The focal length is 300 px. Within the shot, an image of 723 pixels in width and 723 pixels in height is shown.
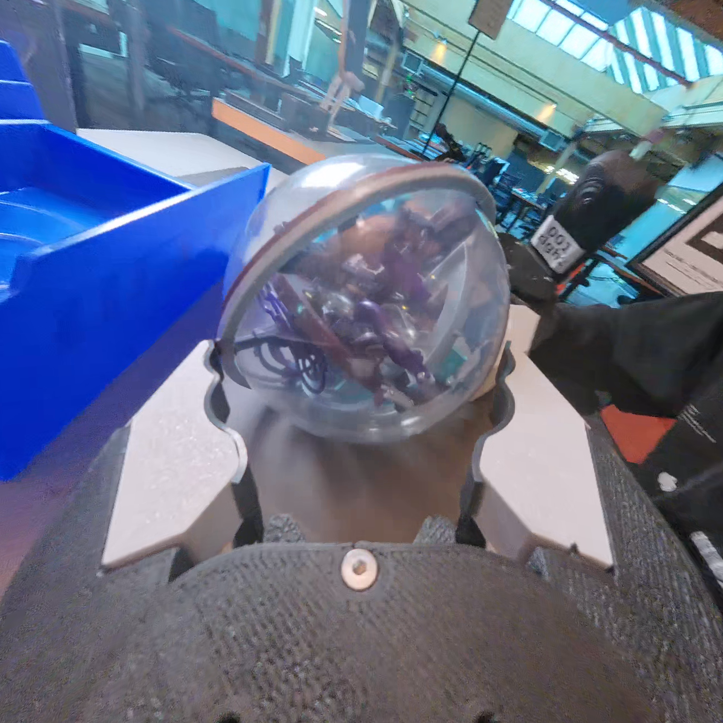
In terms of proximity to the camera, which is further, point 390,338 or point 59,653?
point 390,338

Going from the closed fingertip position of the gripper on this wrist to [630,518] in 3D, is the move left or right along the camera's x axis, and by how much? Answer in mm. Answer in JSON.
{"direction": "right", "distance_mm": 55}

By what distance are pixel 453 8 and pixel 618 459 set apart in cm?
728.2

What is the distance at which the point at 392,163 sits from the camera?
4.34 inches

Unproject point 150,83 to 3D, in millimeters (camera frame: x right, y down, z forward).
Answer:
(-2434, -3211, 3498)

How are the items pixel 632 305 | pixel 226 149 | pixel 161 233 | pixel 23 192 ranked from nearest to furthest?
pixel 161 233 < pixel 23 192 < pixel 632 305 < pixel 226 149

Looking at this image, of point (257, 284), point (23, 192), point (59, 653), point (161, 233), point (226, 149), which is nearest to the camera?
point (59, 653)

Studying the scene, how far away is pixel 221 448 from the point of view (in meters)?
0.076

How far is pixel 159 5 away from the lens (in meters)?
2.781

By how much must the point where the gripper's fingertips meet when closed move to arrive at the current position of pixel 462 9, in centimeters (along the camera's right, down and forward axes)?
(154.8, -537.9, 449.2)

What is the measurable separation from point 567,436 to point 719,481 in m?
0.288

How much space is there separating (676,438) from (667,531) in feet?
1.144

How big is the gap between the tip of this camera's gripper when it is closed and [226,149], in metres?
0.698

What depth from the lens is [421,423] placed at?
0.468ft

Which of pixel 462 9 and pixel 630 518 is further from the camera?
pixel 462 9

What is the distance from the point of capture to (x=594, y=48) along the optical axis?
4582 millimetres

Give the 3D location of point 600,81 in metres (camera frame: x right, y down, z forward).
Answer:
(3.767, -4.421, 4.789)

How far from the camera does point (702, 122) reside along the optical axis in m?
4.378

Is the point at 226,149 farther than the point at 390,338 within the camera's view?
Yes

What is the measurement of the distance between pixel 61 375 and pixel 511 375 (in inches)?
7.26

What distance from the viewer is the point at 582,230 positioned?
220 millimetres

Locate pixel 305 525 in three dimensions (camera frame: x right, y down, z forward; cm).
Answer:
(-3.0, 8.9, 16.4)

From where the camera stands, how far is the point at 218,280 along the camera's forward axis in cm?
29.1

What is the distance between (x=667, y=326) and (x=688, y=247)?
1.666ft

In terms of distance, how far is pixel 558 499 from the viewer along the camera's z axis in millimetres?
65

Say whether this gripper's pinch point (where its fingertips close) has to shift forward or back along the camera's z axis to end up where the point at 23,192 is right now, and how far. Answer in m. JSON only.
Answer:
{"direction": "forward", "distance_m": 0.122}

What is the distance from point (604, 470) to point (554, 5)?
288.35 inches
